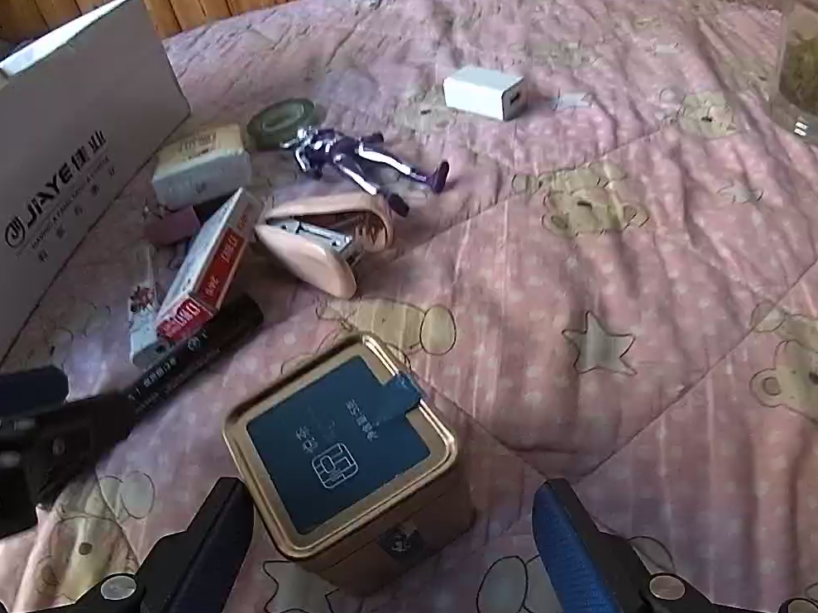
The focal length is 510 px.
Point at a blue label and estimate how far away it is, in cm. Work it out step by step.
Location: (320, 447)
Opposite edges: (272, 481), (385, 410)
Size in the image = sqrt((385 - 272)**2 + (481 - 410)**2) = 133 px
Real size ~ 3.1 cm
Depth = focal length * real size / size in the image = 510 * 3.1 / 133 = 11.9 cm
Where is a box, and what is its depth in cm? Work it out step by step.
Location: (352, 472)
Opposite edges: (265, 524), (438, 416)
Size in the image = sqrt((438 - 265)**2 + (524 - 416)**2) = 204 px
Real size ~ 4.6 cm
Depth = focal length * real size / size in the image = 510 * 4.6 / 204 = 11.5 cm
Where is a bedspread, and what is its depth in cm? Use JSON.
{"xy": [780, 356], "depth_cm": 15.0}
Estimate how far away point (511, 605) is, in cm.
12.6
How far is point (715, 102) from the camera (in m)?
0.253
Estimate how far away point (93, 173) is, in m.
0.285
